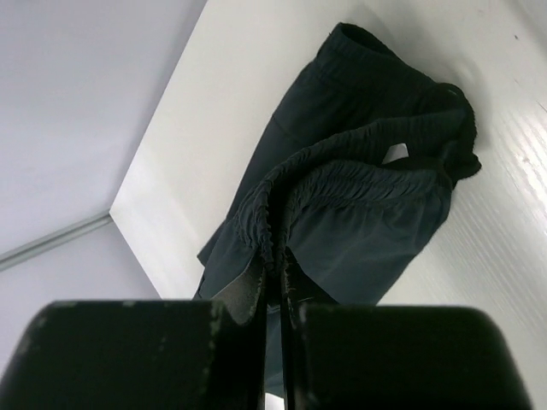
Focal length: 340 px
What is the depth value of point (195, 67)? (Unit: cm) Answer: 45.8
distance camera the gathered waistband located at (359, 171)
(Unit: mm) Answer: 254
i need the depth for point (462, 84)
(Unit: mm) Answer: 260
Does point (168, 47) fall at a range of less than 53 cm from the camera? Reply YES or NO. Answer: YES.
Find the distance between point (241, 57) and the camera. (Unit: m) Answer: 0.398
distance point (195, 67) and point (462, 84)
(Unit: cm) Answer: 34.1
